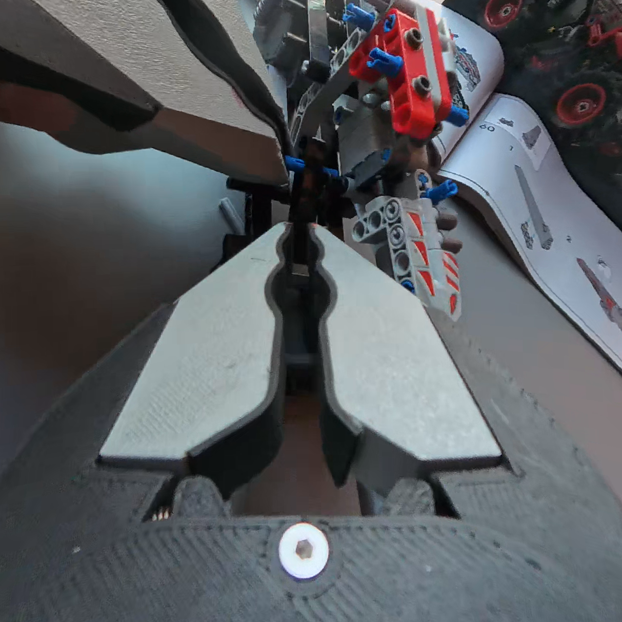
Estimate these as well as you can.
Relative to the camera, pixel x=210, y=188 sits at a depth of 171 mm.
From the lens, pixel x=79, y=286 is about 138 mm away.
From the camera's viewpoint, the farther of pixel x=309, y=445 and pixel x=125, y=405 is pixel x=309, y=445.
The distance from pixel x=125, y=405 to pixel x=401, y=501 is 48 mm.
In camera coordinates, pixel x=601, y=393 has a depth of 254 mm.
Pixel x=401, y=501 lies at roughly 62 mm from the camera.
